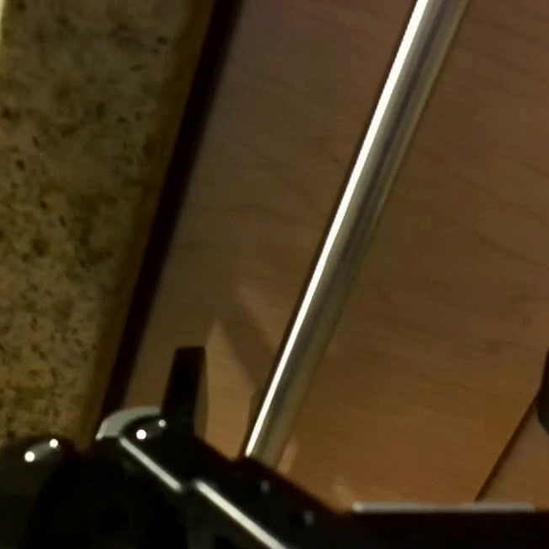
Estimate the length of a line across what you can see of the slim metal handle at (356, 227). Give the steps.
Actual size ≈ 1.1 cm
Opposite edges: (331, 218), (373, 234)
Size in the image = √((373 − 331)² + (234 − 218)²) = 45 px
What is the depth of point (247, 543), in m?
0.08
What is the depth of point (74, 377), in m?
0.16
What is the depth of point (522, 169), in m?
0.17
